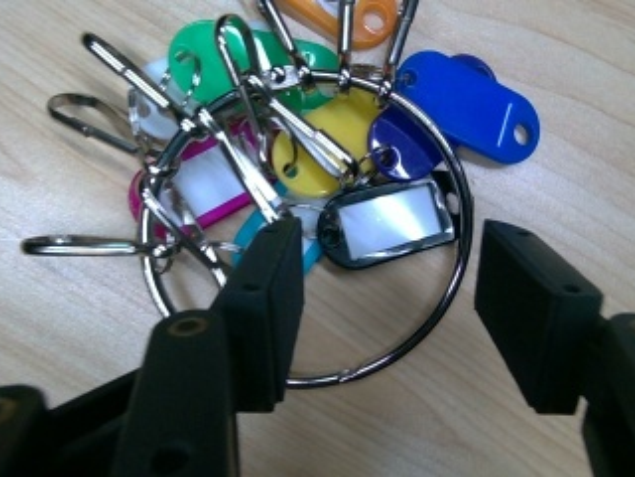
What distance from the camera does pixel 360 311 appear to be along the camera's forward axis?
4.93 inches

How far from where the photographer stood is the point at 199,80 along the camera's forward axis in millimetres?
112

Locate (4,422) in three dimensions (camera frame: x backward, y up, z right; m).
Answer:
(-0.054, -0.021, -0.036)

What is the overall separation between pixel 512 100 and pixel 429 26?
33 millimetres

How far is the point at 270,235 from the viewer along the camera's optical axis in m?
0.090

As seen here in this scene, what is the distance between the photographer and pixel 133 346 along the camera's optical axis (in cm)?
12.3

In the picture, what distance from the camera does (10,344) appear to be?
4.78 inches

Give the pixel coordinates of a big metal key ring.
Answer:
[461,239]

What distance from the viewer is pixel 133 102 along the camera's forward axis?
112mm

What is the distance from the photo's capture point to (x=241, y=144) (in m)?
0.112

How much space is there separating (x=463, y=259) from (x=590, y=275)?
0.146ft

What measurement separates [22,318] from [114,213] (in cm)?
3.6

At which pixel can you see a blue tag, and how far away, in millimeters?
[473, 98], 120 millimeters

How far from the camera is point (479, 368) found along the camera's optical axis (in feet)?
0.418

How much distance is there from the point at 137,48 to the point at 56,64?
21 millimetres

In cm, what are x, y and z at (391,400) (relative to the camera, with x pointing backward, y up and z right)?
(-12.6, -4.8, 2.2)
